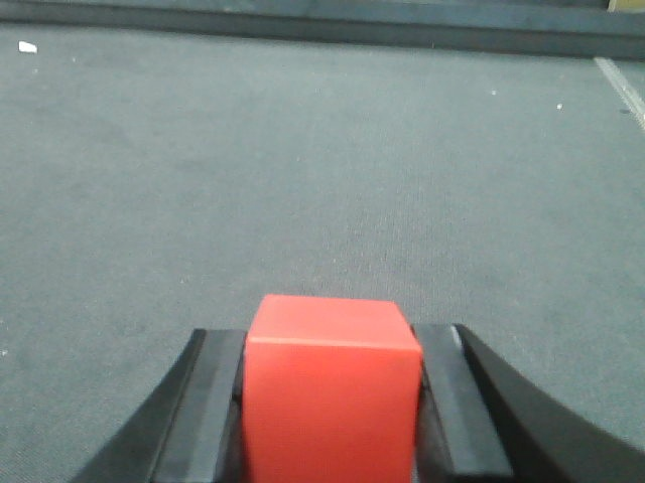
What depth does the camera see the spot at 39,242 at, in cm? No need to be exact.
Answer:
50
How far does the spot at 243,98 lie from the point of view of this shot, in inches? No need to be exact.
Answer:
30
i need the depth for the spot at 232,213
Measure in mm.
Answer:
534
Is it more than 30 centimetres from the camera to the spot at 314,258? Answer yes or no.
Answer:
Yes
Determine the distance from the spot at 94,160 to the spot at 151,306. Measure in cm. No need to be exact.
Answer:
27
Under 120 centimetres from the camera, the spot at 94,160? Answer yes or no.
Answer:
Yes
